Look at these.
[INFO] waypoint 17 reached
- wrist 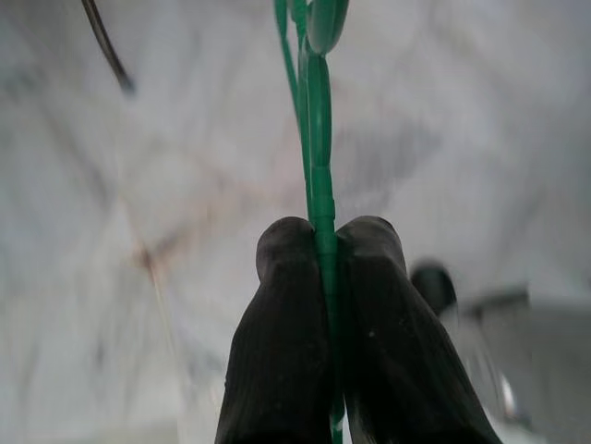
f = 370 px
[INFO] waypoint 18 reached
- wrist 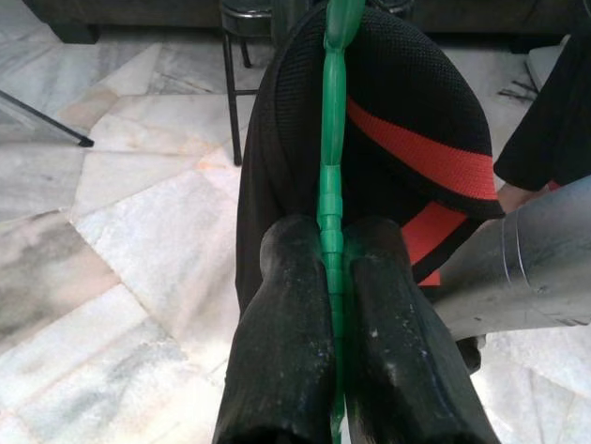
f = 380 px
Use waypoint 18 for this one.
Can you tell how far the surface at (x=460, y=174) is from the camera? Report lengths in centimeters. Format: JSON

{"value_cm": 12.0}

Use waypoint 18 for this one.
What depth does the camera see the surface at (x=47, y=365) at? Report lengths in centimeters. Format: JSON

{"value_cm": 73.0}

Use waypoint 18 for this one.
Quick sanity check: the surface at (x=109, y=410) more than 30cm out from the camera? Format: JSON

{"value": true}

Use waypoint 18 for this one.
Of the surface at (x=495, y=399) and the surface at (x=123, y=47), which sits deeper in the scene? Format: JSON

{"value": "surface at (x=123, y=47)"}

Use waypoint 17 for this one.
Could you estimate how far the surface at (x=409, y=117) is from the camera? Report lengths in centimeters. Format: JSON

{"value_cm": 61.0}

